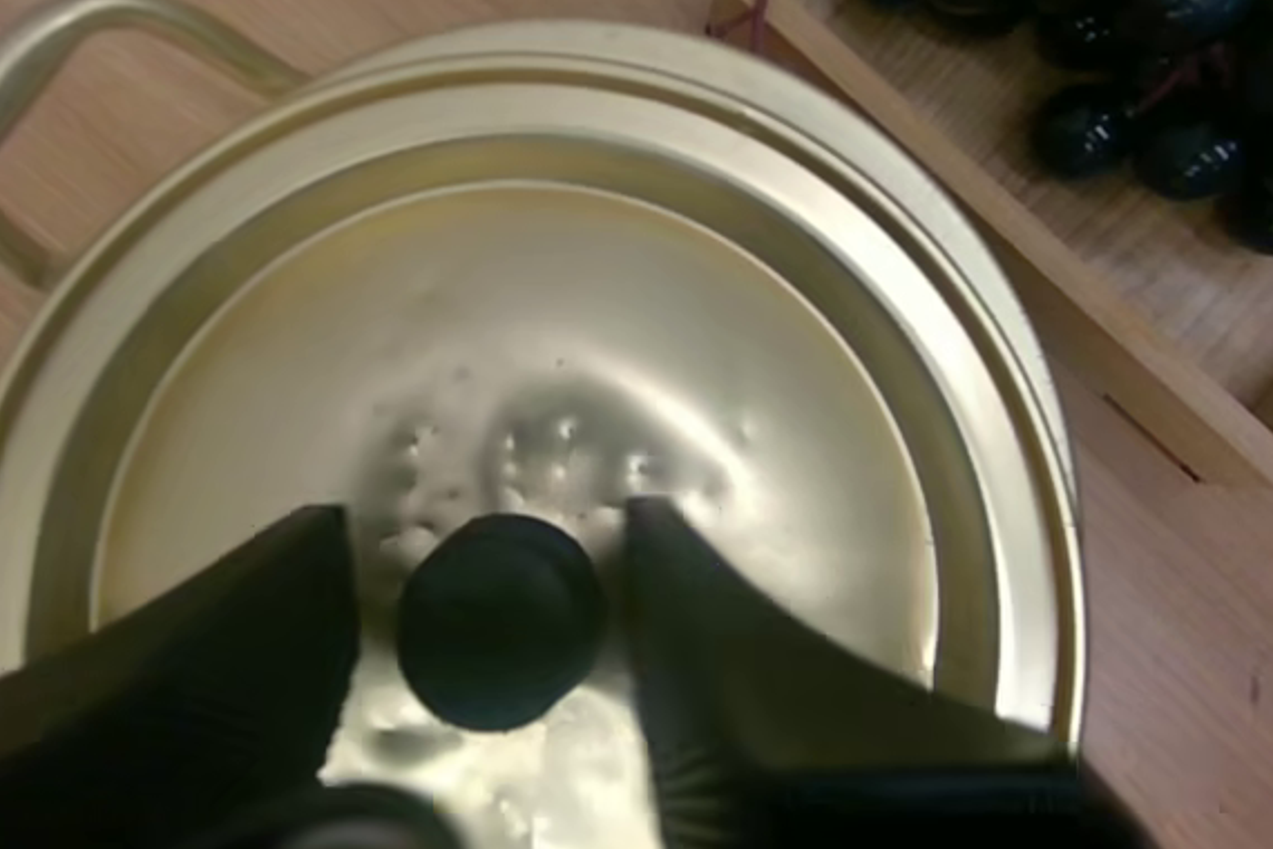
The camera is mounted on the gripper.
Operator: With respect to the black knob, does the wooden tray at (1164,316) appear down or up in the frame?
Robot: Up.
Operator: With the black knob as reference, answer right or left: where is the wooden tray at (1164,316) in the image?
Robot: Right.
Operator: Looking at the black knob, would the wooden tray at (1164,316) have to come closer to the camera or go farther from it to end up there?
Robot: Closer.
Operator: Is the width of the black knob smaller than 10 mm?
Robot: No.
